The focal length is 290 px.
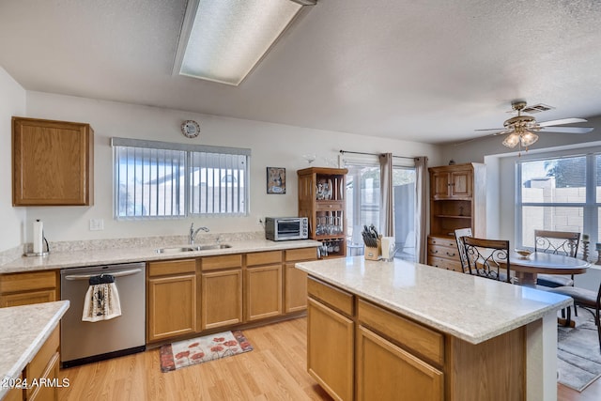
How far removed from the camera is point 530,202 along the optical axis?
4.80m

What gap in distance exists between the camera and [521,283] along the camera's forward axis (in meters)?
3.36

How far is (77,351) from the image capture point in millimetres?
2498

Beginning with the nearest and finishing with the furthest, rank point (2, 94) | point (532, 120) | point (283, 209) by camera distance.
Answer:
point (2, 94), point (532, 120), point (283, 209)

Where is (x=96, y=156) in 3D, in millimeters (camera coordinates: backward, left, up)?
(-3090, 2185, 472)

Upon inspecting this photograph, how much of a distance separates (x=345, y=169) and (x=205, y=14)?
112 inches

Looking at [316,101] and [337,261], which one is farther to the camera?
[316,101]

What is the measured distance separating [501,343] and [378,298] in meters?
0.59

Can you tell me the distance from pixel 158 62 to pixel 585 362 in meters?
4.44

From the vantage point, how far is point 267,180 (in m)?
4.03

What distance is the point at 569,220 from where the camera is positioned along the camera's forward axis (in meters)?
4.32

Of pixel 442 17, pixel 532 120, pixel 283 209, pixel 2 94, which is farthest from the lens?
pixel 283 209

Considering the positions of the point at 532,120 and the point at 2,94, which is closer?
the point at 2,94

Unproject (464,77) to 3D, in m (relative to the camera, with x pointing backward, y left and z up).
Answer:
(-2.53, -1.44, 1.08)

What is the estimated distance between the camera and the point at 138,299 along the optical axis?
270cm

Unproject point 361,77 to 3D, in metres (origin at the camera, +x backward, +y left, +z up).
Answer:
(-2.54, -0.53, 1.08)

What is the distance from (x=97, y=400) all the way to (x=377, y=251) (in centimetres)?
237

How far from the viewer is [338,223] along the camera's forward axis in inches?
168

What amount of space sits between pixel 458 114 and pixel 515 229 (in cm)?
268

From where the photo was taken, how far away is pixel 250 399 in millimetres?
2119

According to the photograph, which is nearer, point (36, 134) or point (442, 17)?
point (442, 17)

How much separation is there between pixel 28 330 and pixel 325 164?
12.5ft

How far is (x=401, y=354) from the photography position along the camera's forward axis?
1433 millimetres
